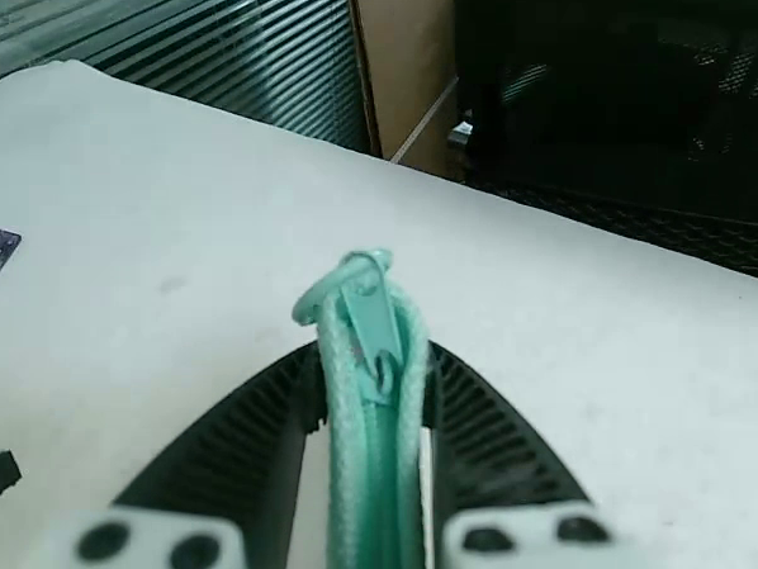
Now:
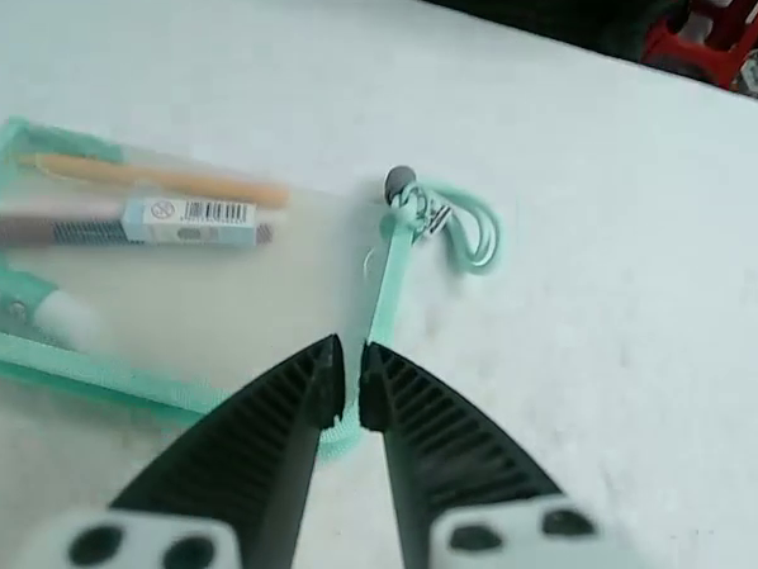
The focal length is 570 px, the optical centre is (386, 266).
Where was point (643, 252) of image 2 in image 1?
out of view
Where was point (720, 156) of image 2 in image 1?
out of view
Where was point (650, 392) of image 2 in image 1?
out of view
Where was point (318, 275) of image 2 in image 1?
out of view
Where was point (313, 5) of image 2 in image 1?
[527, 259]
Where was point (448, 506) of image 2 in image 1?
on the gripper
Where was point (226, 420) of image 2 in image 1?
on the gripper
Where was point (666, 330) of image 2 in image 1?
out of view
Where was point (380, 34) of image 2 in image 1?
[598, 294]
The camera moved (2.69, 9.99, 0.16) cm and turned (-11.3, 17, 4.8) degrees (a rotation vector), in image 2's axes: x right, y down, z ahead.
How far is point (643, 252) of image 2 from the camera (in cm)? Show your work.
In image 1: out of view, so can't triangulate
Depth by eye ≈ 33.9 cm
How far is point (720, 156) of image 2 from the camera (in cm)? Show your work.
In image 1: out of view, so can't triangulate
Depth by eye ≈ 40.3 cm
